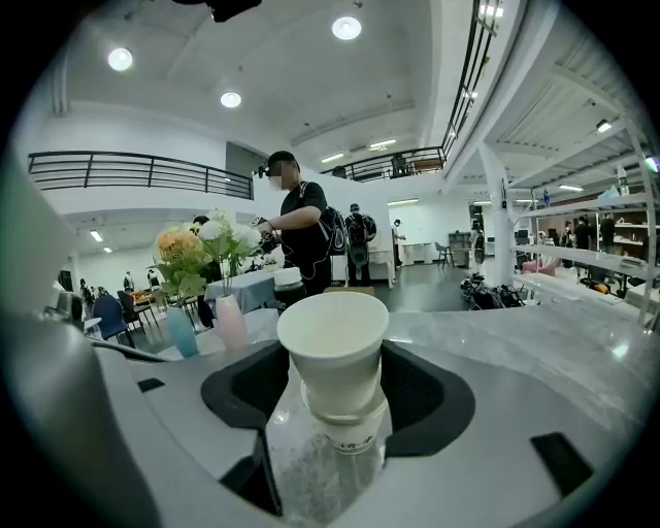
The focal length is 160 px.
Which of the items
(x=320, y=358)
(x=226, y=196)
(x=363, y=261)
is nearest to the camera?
(x=320, y=358)

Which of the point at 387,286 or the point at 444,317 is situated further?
the point at 387,286

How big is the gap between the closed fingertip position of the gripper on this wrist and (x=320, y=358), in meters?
0.040

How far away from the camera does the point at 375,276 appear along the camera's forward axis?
3206 millimetres

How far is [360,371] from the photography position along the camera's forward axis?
0.245ft

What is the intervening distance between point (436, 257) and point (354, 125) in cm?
557.6

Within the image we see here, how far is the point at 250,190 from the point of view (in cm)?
442.5

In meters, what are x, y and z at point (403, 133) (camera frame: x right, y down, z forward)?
(2.781, -5.339, 4.792)

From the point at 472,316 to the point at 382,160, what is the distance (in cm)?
561.7

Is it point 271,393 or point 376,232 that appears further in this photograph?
point 376,232

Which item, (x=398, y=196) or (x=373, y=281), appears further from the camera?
(x=398, y=196)

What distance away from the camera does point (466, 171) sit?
2.539 metres

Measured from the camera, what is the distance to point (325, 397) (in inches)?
3.27

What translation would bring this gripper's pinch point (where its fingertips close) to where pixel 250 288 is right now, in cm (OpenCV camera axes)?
(-58.4, 9.8, 90.7)

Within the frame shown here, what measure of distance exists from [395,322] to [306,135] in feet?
23.726

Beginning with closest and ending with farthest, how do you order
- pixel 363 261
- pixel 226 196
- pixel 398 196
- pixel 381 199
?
pixel 363 261, pixel 381 199, pixel 226 196, pixel 398 196

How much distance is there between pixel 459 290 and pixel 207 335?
10.393 ft

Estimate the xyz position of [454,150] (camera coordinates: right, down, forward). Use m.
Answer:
(2.565, -2.499, 2.358)

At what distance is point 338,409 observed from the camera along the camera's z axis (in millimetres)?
84

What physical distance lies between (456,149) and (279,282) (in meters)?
4.075

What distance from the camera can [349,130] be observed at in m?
4.836

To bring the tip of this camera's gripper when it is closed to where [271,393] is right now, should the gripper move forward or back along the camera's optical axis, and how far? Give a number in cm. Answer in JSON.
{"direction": "back", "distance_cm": 3.9}

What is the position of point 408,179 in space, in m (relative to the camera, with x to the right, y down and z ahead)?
(2.198, -2.561, 3.982)

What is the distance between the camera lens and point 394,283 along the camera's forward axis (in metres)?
3.239

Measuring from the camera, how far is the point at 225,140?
11.511 ft

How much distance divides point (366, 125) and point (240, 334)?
7.025 m

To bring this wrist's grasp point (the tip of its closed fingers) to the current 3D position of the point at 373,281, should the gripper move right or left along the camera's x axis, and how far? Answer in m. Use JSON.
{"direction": "right", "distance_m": 0.877}
